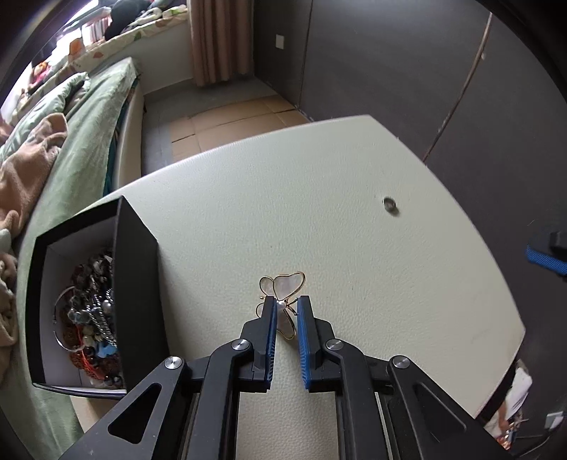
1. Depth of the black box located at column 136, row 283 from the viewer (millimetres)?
105 mm or so.
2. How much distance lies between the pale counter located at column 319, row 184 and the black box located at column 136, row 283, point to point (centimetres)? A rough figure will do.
Around 16 cm.
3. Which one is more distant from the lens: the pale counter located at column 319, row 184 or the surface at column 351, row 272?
The pale counter located at column 319, row 184 is more distant.
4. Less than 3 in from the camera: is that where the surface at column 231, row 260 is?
No
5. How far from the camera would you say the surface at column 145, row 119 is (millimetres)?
The depth is 979 mm.
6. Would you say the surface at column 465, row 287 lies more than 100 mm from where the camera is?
Yes
